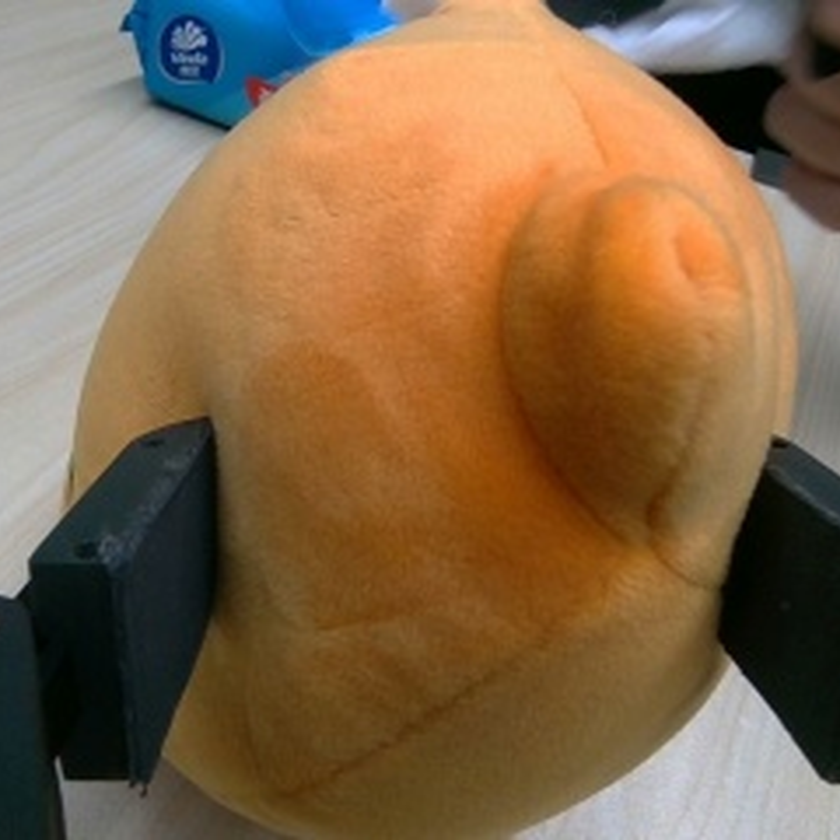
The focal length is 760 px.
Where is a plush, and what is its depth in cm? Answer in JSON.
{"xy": [453, 295], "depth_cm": 7.7}
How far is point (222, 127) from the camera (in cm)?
35.2
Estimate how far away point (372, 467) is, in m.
0.078
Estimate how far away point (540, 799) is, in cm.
8.4
